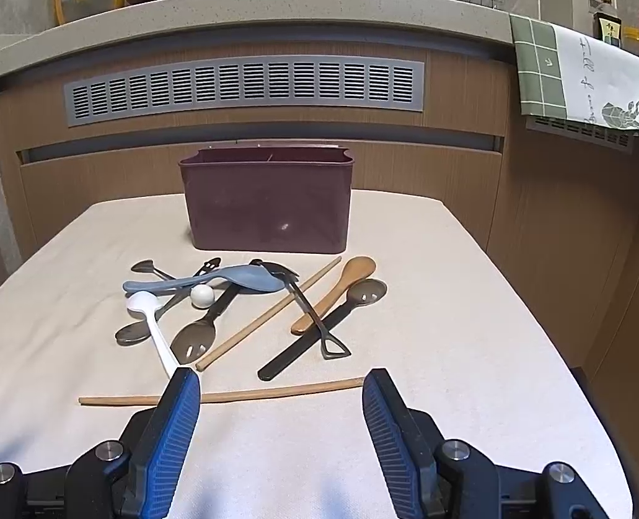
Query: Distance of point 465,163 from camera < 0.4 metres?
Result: no
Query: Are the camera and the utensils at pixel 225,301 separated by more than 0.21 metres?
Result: yes
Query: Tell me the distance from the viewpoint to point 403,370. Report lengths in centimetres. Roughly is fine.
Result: Roughly 27 centimetres from the viewpoint.
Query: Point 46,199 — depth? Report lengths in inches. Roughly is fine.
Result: Looks like 23 inches.
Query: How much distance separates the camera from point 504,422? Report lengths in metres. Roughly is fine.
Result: The depth is 0.22 metres.
